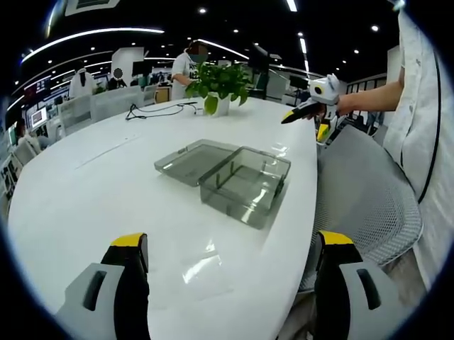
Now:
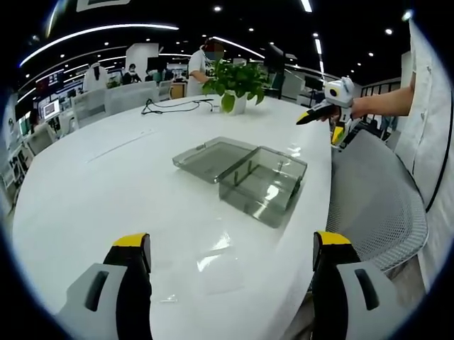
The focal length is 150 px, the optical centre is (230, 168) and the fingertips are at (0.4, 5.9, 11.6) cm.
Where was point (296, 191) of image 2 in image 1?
[280, 190]
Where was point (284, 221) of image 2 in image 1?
[269, 222]
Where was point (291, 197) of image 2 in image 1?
[275, 197]
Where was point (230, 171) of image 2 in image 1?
[211, 173]
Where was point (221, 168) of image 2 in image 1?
[203, 170]
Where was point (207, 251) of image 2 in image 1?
[191, 256]
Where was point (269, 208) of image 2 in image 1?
[255, 211]
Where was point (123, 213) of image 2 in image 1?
[109, 219]
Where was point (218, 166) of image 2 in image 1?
[200, 169]
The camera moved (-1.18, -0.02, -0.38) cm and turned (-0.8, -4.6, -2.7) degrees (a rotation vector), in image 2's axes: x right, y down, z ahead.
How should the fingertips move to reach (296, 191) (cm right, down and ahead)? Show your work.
In image 1: (280, 190)
Lens distortion: small
With the camera's turn undone = (280, 190) rotated by (0.8, 4.6, 2.7) degrees = (293, 191)
Disparity in x = 293 - 296 = -3 px, too small to triangulate
Depth by eye ~ 22.7 cm
Right of the camera ~ 11.0 cm
Down from the camera ~ 3.7 cm
Offset = (right, down, depth) - fingertips = (11.0, 3.7, 22.7) - (0.4, 5.9, 11.6) = (10.6, -2.2, 11.1) cm
Would the fingertips close on that exact spot? no
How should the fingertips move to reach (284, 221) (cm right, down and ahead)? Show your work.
In image 1: (269, 222)
Lens distortion: small
With the camera's turn undone = (269, 222) rotated by (0.8, 4.6, 2.7) degrees = (279, 223)
Disparity in x = 279 - 284 = -5 px, too small to triangulate
Depth by eye ~ 21.8 cm
Right of the camera ~ 8.7 cm
Down from the camera ~ 8.4 cm
Offset = (right, down, depth) - fingertips = (8.7, 8.4, 21.8) - (0.4, 5.9, 11.6) = (8.3, 2.5, 10.2) cm
Would the fingertips close on that exact spot? no
